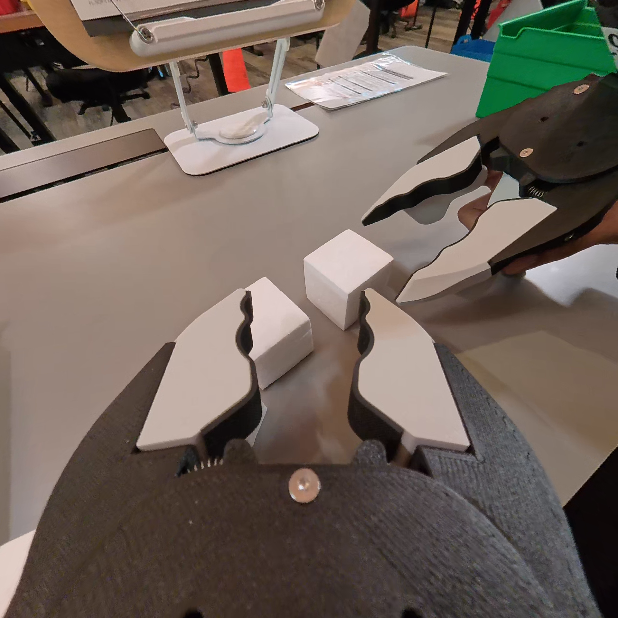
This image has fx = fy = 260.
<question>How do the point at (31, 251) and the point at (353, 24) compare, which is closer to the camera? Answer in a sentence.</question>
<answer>The point at (31, 251) is nearer the lens.</answer>
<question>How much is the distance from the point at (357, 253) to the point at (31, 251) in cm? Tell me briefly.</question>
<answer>approx 36.4 centimetres</answer>
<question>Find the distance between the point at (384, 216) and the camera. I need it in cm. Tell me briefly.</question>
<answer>21.6 centimetres, roughly.</answer>
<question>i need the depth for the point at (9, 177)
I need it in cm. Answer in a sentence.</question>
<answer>The camera is 39.8 centimetres from the point at (9, 177).</answer>
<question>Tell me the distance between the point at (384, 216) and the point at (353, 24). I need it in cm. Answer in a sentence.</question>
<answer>The distance is about 280.3 centimetres.</answer>
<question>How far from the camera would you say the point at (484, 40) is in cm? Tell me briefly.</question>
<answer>214.8 centimetres.</answer>
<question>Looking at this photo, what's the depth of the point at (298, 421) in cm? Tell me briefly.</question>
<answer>About 17.6 centimetres.</answer>
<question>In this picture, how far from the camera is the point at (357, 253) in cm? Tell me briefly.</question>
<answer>19.3 centimetres.</answer>
